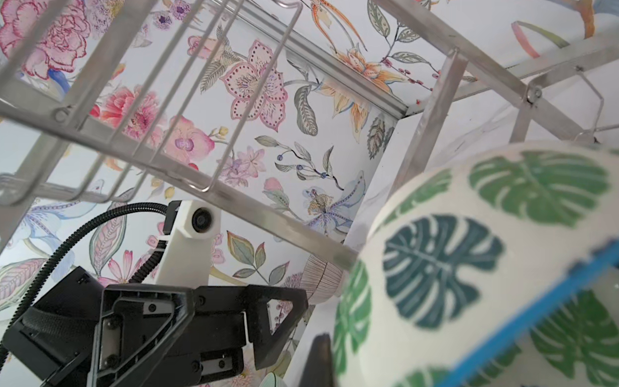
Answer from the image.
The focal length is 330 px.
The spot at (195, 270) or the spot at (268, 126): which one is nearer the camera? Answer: The spot at (195, 270)
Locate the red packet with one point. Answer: I can't see the red packet here.
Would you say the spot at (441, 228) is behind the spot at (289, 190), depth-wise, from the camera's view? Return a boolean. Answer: False
